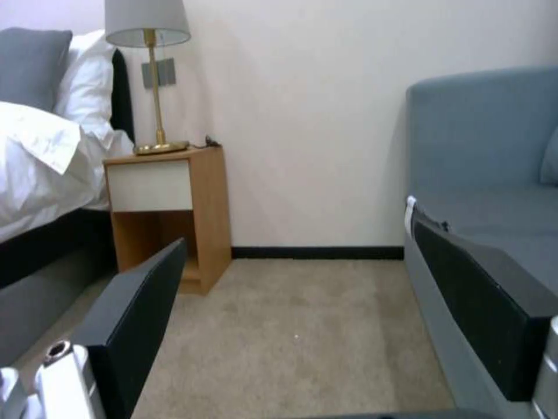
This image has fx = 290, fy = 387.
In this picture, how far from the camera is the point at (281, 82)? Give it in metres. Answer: 1.27 metres
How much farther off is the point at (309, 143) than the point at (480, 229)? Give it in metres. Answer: 0.72 metres
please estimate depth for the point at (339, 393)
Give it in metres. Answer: 0.70 metres
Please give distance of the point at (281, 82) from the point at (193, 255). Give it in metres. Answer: 0.71 metres
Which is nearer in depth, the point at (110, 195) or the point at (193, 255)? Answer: the point at (110, 195)
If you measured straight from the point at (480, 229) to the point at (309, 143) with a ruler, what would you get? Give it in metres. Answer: 0.80 metres
